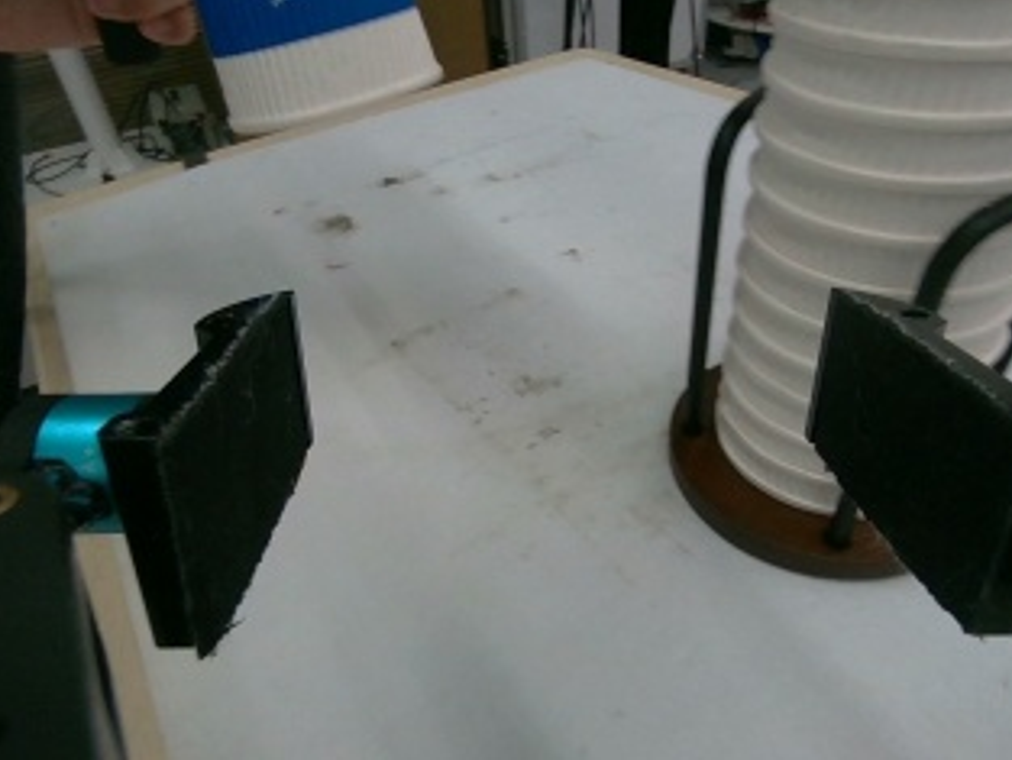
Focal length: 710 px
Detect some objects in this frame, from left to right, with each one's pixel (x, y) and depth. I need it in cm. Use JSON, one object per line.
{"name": "white paper cup", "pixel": [787, 409], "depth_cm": 21.4}
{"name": "white paper cup", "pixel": [790, 447], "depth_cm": 22.1}
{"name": "white paper cup", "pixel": [793, 370], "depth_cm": 20.6}
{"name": "white paper cup", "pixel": [800, 334], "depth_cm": 19.8}
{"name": "white paper cup", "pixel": [816, 493], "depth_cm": 22.4}
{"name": "white paper cup", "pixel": [990, 344], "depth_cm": 19.2}

